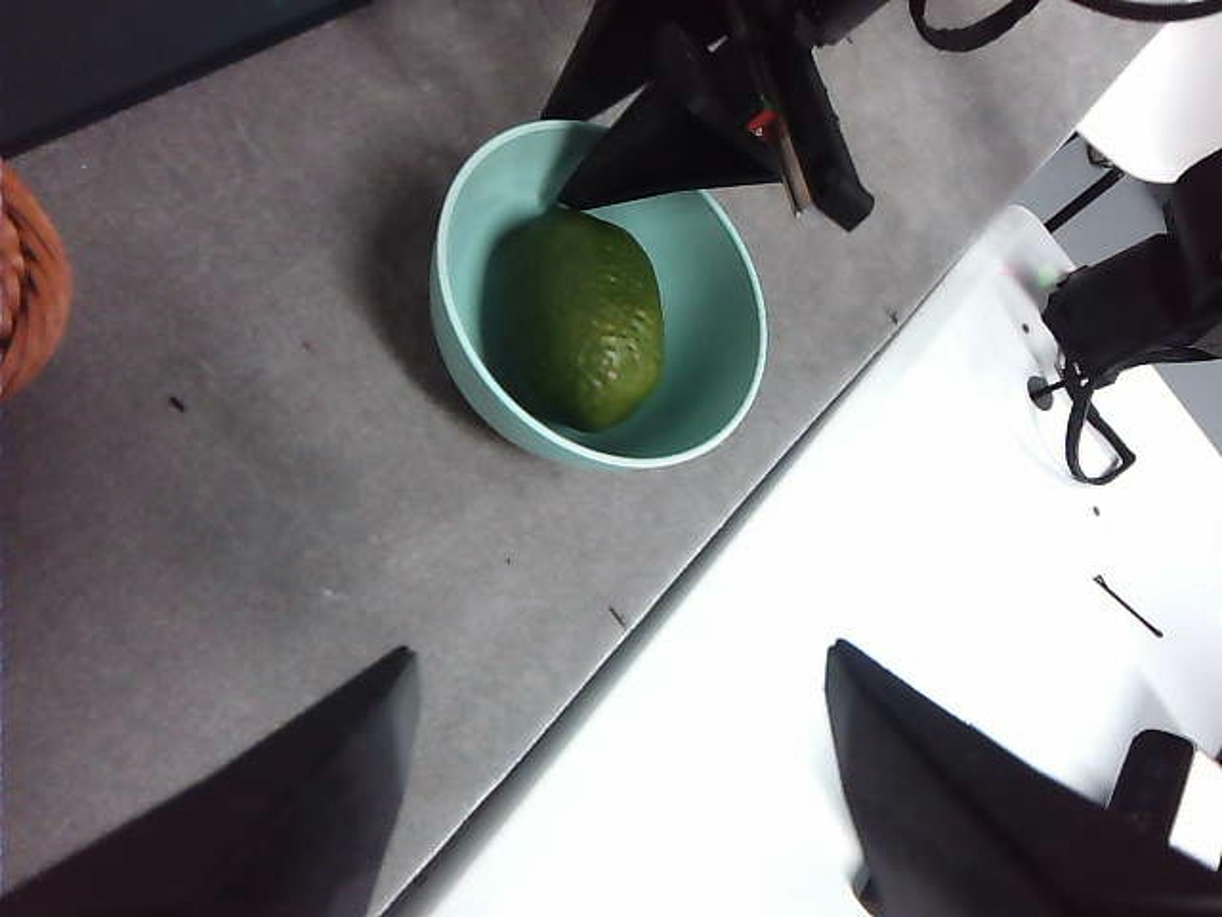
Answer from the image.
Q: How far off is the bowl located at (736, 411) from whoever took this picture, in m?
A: 0.282
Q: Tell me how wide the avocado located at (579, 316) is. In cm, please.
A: 6.3
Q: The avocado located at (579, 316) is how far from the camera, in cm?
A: 27.8
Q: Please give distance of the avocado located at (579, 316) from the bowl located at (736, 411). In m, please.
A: 0.059
